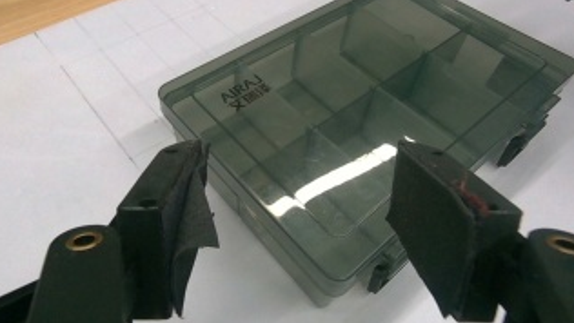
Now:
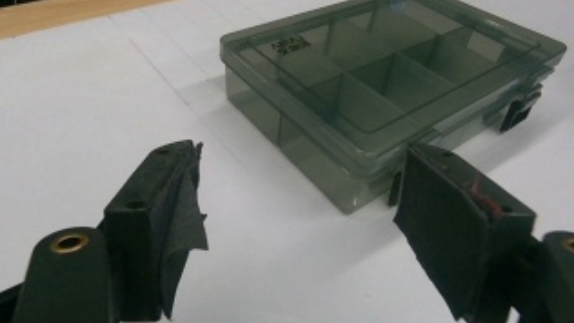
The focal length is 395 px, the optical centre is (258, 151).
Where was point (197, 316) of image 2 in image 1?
out of view
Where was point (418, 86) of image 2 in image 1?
[402, 128]
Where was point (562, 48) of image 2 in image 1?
[573, 64]
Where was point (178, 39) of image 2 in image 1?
[120, 60]
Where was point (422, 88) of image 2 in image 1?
[406, 131]
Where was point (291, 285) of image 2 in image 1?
out of view
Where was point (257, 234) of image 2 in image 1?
out of view
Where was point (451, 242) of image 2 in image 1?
on the gripper
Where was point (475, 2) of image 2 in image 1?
out of view
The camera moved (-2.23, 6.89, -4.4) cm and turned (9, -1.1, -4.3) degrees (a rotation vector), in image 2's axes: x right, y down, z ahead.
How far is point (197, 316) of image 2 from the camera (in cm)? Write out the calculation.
Match in image 1: out of view, so can't triangulate
Depth by eye ~ 17.1 cm
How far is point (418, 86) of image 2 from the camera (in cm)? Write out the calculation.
Match in image 1: (402, 128)
Lens distortion: small
Without the rotation = (402, 128) rotated by (-9, 1.1, 4.3) degrees = (410, 202)
Parallax in y = 202 - 86 = 116 px
Pixels from centre = 202 - 151 = 51 px
Depth = (focal length * move down - pixels from centre * move ahead) / parallax = (395 * 6.89 - 51 * (-4.4)) / 116 = (2721.55 - (-224.4)) / 116 = 2945.95 / 116 = 25.4 cm
